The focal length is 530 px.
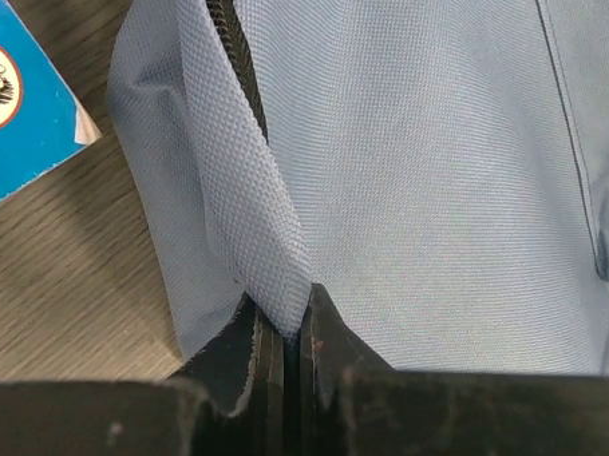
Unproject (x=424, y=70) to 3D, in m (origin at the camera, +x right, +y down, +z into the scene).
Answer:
(0.043, -0.056, 0.186)

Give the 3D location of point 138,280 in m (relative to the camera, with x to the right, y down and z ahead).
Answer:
(-0.055, 0.017, 0.174)

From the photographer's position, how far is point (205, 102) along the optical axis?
0.338 ft

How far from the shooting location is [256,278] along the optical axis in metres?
0.109

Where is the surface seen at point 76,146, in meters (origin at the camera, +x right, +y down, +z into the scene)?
(-0.058, -0.021, 0.134)

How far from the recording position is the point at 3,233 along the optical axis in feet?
0.501

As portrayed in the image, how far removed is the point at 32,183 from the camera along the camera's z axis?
15.4cm

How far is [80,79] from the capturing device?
15.5cm

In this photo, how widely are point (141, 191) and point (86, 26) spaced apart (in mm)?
52

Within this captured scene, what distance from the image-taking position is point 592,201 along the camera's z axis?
24.9cm

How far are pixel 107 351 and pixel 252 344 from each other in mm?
98

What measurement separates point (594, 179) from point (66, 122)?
8.88 inches

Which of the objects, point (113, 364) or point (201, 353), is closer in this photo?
point (201, 353)

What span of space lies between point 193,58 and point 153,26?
0.133 feet

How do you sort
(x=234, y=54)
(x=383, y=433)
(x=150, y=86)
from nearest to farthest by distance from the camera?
(x=383, y=433) < (x=234, y=54) < (x=150, y=86)

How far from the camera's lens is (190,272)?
0.156m

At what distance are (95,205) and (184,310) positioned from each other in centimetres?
4.3

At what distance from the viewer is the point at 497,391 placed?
0.112 feet

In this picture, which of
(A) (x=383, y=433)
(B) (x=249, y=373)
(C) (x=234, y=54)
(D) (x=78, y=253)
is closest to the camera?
(A) (x=383, y=433)

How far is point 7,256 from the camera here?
154 millimetres

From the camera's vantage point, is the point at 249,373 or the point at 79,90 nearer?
the point at 249,373

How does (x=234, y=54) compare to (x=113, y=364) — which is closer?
(x=234, y=54)
